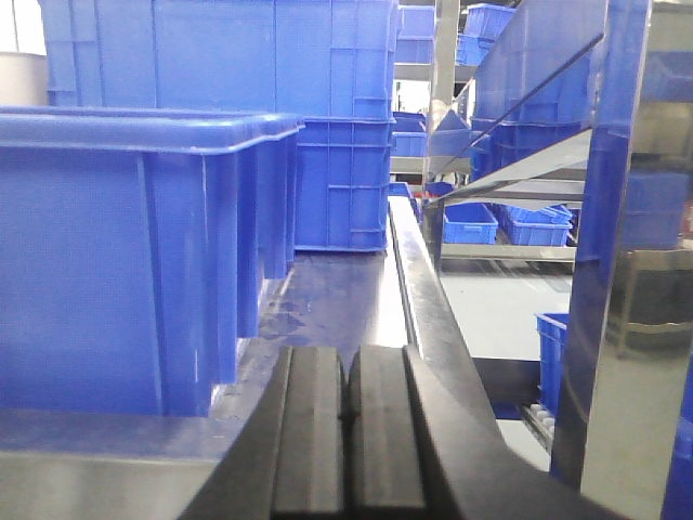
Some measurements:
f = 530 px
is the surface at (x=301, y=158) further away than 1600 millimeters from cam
No
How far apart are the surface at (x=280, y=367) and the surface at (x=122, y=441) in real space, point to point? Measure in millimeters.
204 millimeters
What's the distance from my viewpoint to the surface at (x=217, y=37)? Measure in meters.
0.613 meters
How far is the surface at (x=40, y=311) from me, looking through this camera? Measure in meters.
0.288 meters
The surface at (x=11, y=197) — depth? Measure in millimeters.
273 millimeters
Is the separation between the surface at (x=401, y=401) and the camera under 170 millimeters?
Yes
